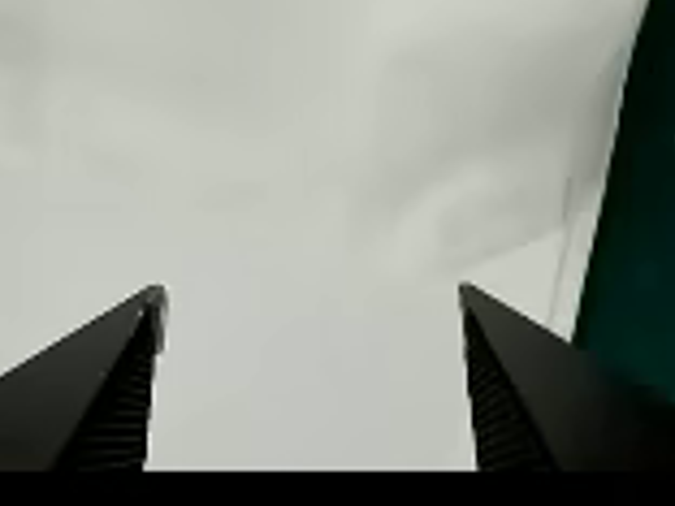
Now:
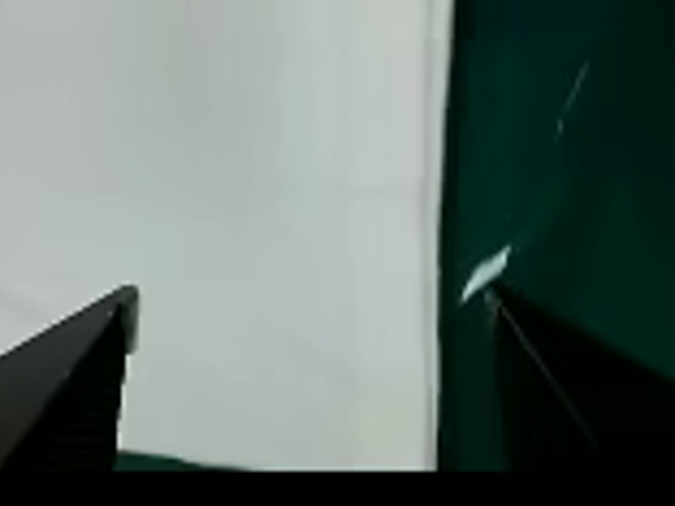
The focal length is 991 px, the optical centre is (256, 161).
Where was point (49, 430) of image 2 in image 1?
on the gripper
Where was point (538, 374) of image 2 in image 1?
on the gripper
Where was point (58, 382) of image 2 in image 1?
on the gripper
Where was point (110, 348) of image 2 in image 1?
on the gripper
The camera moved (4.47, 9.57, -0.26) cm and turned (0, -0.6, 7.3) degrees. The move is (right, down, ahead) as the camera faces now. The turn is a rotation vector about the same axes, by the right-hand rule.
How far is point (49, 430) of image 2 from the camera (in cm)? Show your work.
Same point in image 1: it moves with the camera, so can't triangulate
Depth by eye ≈ 12.9 cm
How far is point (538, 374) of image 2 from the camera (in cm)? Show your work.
Same point in image 1: it moves with the camera, so can't triangulate
Depth by eye ≈ 13.7 cm
